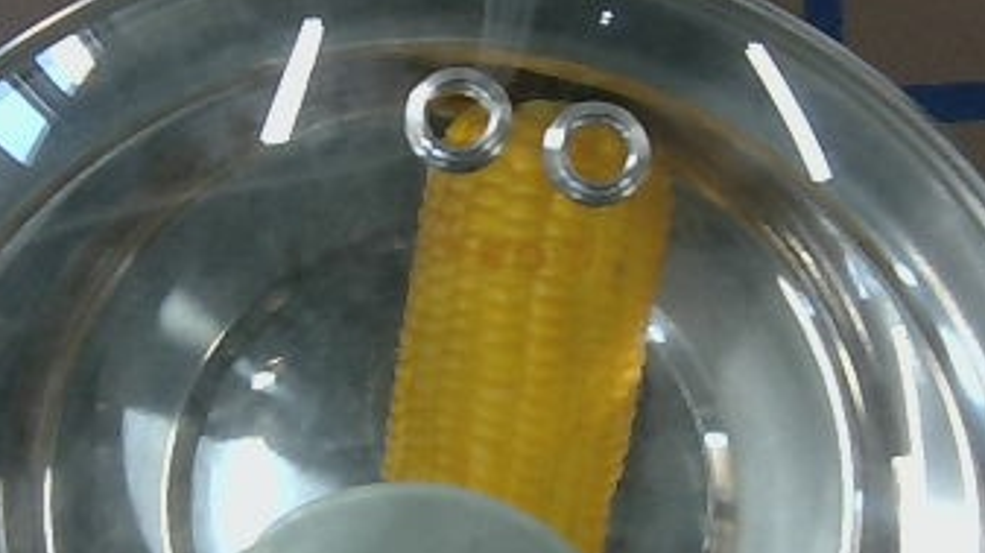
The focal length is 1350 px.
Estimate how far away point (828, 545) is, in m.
0.30
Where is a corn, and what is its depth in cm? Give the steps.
Location: (530, 282)
Endpoints: (407, 300), (645, 347)
Apparent size = sqrt((645 - 407)^2 + (347 - 300)^2) = 243 px
Real size ≈ 4.9 cm
Distance = focal length * real size / apparent size = 1350 * 4.9 / 243 = 27.2 cm
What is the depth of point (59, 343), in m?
0.27
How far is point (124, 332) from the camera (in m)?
0.29
